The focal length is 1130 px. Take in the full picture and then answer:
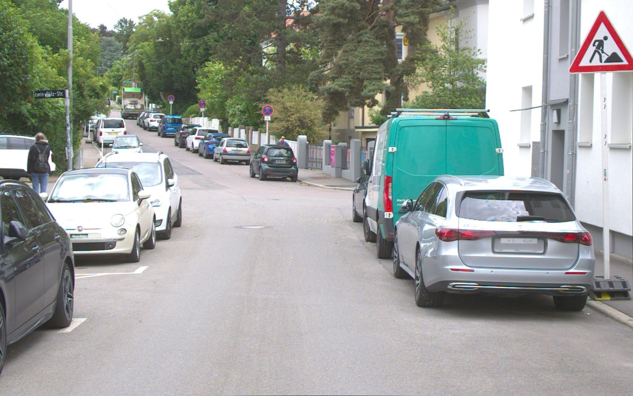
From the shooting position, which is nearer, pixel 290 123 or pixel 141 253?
pixel 141 253

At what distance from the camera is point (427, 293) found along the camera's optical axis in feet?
40.8

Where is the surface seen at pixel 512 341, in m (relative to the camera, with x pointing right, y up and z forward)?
(1.85, -1.36, 10.50)

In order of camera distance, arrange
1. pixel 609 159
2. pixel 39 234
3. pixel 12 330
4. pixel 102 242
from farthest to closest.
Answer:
1. pixel 609 159
2. pixel 102 242
3. pixel 39 234
4. pixel 12 330

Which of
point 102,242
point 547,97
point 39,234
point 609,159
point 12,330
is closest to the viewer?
point 12,330

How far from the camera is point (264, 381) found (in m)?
8.15

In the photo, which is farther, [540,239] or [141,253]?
[141,253]

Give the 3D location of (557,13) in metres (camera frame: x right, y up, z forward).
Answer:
(4.78, 3.53, 22.25)

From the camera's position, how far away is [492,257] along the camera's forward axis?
1169 centimetres

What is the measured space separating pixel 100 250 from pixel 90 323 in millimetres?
6055

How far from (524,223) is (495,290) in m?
0.75

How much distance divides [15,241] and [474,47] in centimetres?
4169

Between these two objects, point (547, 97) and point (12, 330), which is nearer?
point (12, 330)

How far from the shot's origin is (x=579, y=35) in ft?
70.6

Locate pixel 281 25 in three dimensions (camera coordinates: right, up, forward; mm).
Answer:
(-1970, 9939, 67093)

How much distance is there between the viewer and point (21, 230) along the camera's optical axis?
9307 mm

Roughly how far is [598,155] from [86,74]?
32.8m

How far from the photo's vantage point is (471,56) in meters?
43.3

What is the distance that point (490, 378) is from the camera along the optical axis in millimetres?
8620

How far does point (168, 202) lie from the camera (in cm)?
2175

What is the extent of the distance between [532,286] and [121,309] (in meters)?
4.50

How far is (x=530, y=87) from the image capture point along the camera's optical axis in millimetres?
25134

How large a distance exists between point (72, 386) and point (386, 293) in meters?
6.40
